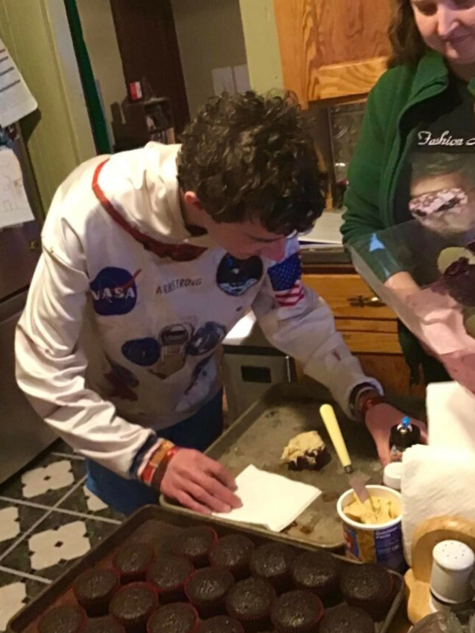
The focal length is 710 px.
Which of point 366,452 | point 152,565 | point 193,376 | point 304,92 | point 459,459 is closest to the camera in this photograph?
point 459,459

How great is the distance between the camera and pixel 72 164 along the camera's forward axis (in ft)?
8.97

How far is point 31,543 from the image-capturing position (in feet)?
7.60

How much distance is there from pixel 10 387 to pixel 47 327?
1652mm

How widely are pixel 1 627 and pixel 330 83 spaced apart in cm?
182

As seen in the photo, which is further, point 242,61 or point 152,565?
point 242,61

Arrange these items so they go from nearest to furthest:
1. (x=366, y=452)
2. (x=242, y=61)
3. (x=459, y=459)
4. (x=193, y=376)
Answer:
(x=459, y=459) → (x=366, y=452) → (x=193, y=376) → (x=242, y=61)

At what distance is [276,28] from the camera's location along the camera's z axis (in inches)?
82.9

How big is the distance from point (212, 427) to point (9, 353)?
4.66 ft

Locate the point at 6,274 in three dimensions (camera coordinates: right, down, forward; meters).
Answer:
(-0.84, -0.15, 2.56)

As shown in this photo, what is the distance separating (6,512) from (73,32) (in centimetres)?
181

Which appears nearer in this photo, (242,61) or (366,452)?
(366,452)

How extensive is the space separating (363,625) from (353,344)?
1.47 m

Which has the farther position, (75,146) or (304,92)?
(75,146)

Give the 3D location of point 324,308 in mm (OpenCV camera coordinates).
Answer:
(162, -16, 1325)

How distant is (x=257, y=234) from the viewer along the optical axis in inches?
39.5

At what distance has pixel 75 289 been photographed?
1108mm

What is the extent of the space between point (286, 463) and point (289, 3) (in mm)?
1447

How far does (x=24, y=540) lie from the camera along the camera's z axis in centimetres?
234

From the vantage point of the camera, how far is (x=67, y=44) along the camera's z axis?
2623mm

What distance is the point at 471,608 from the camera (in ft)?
2.31

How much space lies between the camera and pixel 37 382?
1109mm

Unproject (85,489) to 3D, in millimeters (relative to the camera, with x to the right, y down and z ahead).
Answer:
(-547, 620, 2547)
